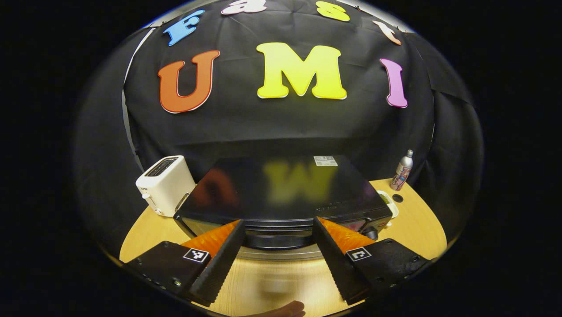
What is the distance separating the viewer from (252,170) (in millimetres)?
274

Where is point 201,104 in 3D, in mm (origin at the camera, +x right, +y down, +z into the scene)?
(-329, -253, 479)

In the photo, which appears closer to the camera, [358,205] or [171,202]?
[358,205]

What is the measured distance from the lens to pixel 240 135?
0.558 metres

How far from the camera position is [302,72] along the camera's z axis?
471 millimetres

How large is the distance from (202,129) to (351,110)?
2.121ft

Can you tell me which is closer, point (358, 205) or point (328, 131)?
point (358, 205)

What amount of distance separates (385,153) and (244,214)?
78.0 cm

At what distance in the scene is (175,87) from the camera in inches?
16.35

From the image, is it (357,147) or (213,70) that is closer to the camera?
(213,70)

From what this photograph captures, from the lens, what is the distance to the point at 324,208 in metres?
0.171

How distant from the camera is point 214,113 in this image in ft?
1.661

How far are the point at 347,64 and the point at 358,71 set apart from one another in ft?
0.201

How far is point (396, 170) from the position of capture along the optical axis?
0.417m

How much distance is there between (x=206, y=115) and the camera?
50.5cm

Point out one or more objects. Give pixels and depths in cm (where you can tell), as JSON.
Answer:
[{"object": "slim bottle", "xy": [402, 170]}, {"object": "white toaster", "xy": [164, 185], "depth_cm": 30.0}, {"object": "black electric oven", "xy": [281, 193], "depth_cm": 20.5}]

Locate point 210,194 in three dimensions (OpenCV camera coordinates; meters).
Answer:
(-0.112, 0.065, 0.199)

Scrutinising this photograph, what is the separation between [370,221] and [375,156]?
62.6cm
